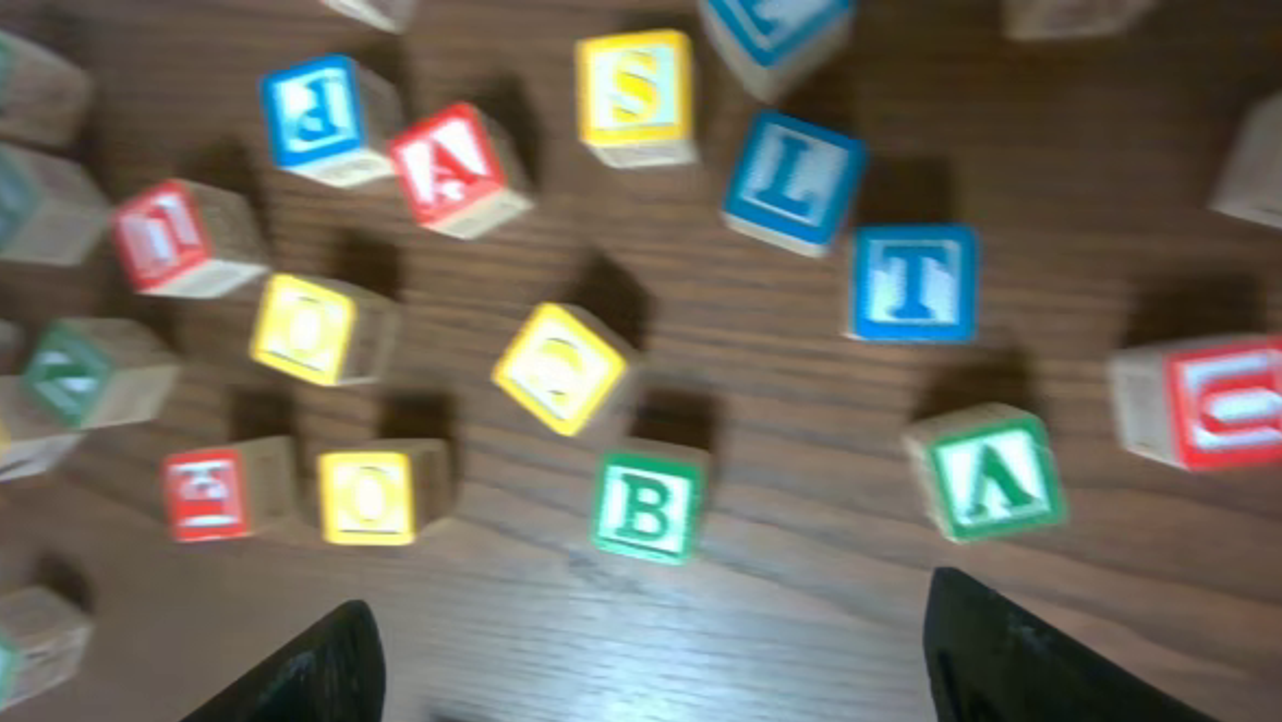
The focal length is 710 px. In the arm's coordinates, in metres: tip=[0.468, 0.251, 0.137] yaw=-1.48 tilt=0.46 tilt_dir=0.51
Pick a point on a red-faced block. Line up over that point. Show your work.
Red-faced block: pixel (1213, 393)
Spot straight below the gripper: (720, 492)
Gap right in the image ~ 0.127 m
Gap up in the image ~ 0.034 m
Image right, in the arm's axes = (cos(yaw), sin(yaw)) = (cos(-1.48), sin(-1.48)) = (0.091, -0.996)
Image up, in the arm's axes = (-sin(yaw), cos(yaw)) = (0.996, 0.091)
Move = gap right * image right + gap up * image up = 0.127 * (0.091, -0.996) + 0.034 * (0.996, 0.091) = (0.045, -0.123) m
Target = tip + move = (0.468, 0.251) + (0.045, -0.123) = (0.513, 0.128) m
Distance to move = sqrt(0.045**2 + (-0.123)**2) = 0.131 m
Lined up to begin with (within 0.02 m)? 0.131 >= 0.02, so no
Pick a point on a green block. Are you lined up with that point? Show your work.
Green block: pixel (650, 480)
Spot straight below the gripper: (720, 492)
Gap right in the image ~ -0.017 m
Gap up in the image ~ 0.008 m
Image right, in the arm's axes = (cos(yaw), sin(yaw)) = (cos(-1.48), sin(-1.48)) = (0.091, -0.996)
Image up, in the arm's axes = (-sin(yaw), cos(yaw)) = (0.996, 0.091)
Move = gap right * image right + gap up * image up = -0.017 * (0.091, -0.996) + 0.008 * (0.996, 0.091) = (0.006, 0.018) m
Target = tip + move = (0.468, 0.251) + (0.006, 0.018) = (0.474, 0.269) m
Distance to move = sqrt(0.006**2 + 0.018**2) = 0.019 m
Lined up (within 0.02 m)? 0.019 < 0.02, so yes
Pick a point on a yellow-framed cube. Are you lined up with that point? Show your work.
Yellow-framed cube: pixel (635, 64)
Spot straight below the gripper: (720, 492)
Gap right in the image ~ -0.021 m
Gap up in the image ~ 0.125 m
Image right, in the arm's axes = (cos(yaw), sin(yaw)) = (cos(-1.48), sin(-1.48)) = (0.091, -0.996)
Image up, in the arm's axes = (-sin(yaw), cos(yaw)) = (0.996, 0.091)
Move = gap right * image right + gap up * image up = -0.021 * (0.091, -0.996) + 0.125 * (0.996, 0.091) = (0.123, 0.032) m
Target = tip + move = (0.468, 0.251) + (0.123, 0.032) = (0.591, 0.283) m
Distance to move = sqrt(0.123**2 + 0.032**2) = 0.127 m
Lined up (within 0.02 m)? 0.127 >= 0.02, so no
